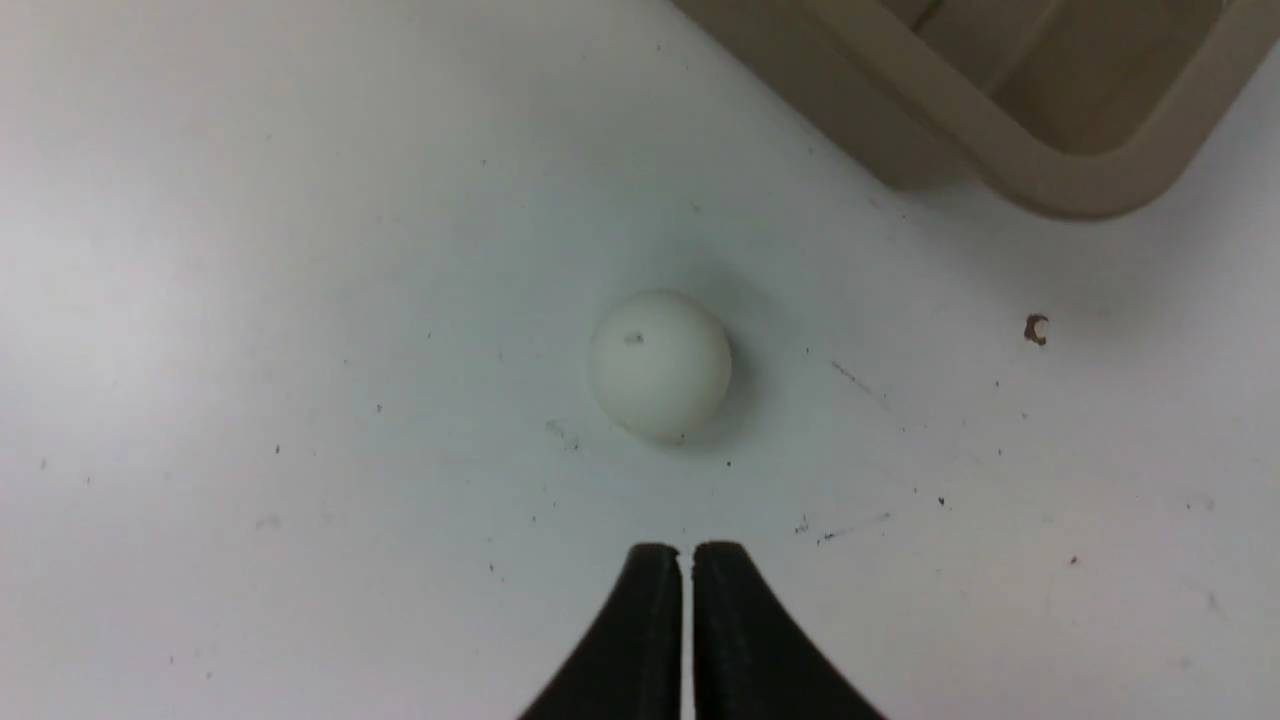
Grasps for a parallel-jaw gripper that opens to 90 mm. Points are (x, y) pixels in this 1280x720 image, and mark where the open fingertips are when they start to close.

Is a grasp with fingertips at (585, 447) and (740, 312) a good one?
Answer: Yes

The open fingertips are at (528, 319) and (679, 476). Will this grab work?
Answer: No

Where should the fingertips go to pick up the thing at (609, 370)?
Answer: [[585, 286], [723, 450]]

